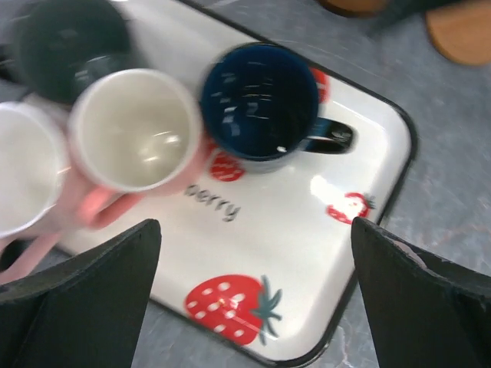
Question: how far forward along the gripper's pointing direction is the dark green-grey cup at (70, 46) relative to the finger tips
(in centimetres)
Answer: 18.3 cm

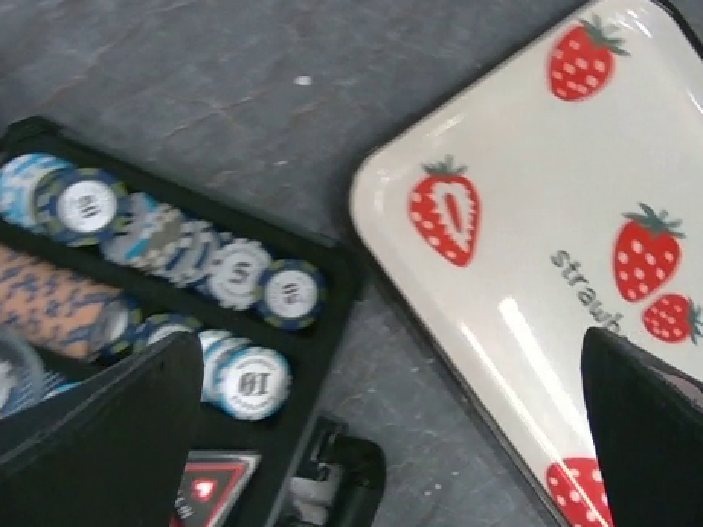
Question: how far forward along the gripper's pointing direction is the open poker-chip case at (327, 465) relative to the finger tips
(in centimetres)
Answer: 6.2 cm

